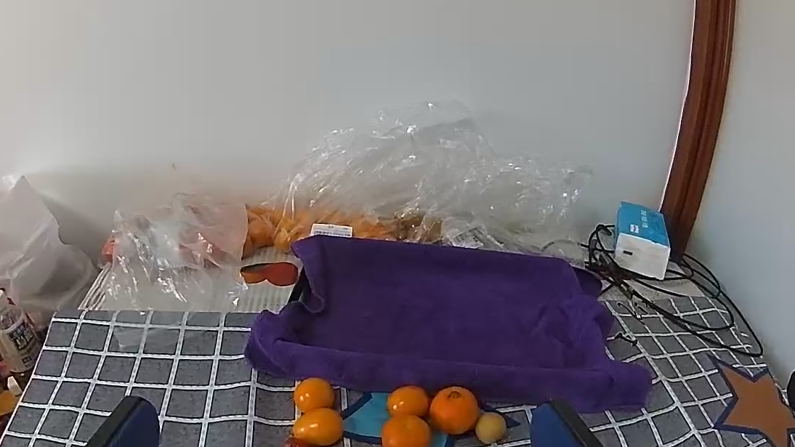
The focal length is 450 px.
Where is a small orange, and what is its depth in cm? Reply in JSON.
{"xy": [455, 405], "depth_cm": 35.2}
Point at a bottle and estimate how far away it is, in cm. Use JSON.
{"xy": [11, 331], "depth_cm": 45.8}
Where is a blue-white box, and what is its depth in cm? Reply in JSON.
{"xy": [642, 235], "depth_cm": 55.1}
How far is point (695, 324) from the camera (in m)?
0.464
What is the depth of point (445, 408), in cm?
35.4
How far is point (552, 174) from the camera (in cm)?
55.3
